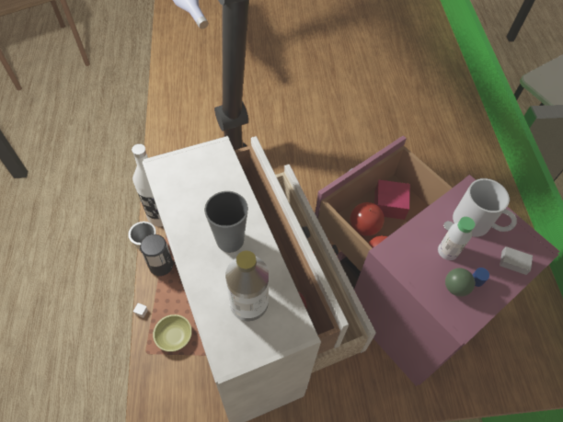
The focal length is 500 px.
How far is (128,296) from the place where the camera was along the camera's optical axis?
2134 mm

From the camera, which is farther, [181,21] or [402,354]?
[181,21]

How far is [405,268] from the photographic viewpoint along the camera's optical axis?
1.020 m

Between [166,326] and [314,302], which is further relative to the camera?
[166,326]

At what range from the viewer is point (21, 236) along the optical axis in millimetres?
2273

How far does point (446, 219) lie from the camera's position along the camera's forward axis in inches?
42.84

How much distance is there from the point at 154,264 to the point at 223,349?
0.524 meters

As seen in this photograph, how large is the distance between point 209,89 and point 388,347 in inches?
41.45

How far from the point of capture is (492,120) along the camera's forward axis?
1.686 m

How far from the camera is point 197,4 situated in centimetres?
143.8

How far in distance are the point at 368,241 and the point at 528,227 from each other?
0.366m

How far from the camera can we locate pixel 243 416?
109.7cm

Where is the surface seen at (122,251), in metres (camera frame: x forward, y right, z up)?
(2.248, -0.707, -0.181)

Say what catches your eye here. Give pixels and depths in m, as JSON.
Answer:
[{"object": "box", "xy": [393, 199], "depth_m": 1.238}, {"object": "cup", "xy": [226, 215], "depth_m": 0.916}, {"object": "bowl", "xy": [172, 333], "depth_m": 1.269}, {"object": "bottle", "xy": [456, 238], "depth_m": 0.965}]

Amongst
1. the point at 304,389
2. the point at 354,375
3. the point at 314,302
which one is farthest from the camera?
the point at 354,375

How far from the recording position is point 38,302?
2.111m

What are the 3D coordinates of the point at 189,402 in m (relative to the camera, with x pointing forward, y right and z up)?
(1.186, -0.219, -0.454)

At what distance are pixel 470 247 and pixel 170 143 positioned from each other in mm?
984
